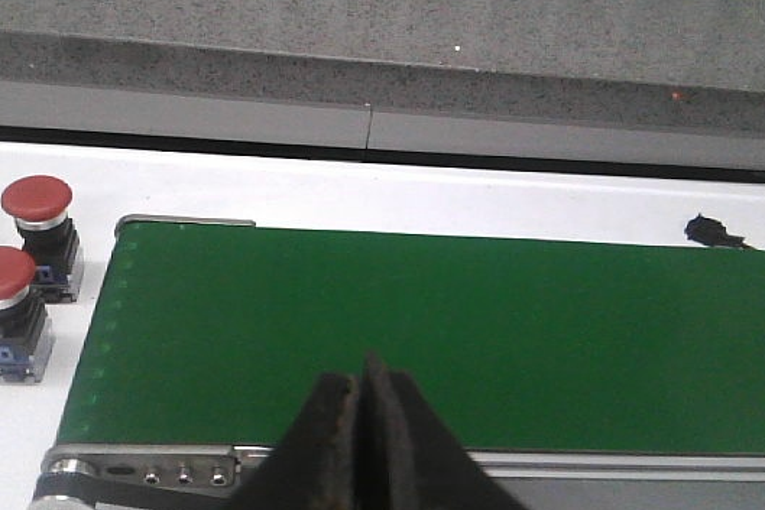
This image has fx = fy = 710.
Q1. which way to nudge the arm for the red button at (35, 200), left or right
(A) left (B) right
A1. A

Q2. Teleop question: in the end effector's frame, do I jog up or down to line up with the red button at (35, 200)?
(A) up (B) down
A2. B

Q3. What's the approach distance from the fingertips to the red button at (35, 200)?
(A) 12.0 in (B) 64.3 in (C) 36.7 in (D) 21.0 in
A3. A

